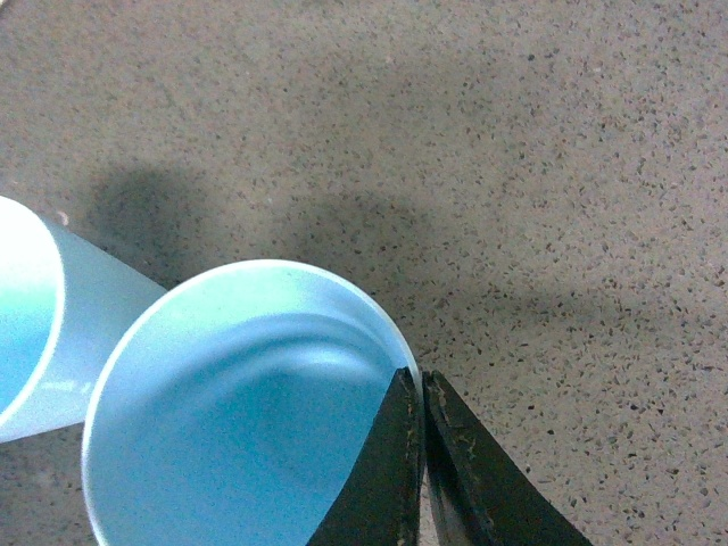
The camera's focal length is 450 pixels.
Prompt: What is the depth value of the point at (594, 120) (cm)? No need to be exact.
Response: 20

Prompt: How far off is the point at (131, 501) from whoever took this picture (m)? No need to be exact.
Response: 0.10

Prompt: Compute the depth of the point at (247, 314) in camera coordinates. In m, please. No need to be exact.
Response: 0.13

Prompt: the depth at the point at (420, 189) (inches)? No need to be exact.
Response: 8

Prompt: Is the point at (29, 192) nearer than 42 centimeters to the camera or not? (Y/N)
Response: Y

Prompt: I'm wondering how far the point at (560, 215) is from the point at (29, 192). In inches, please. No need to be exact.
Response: 10

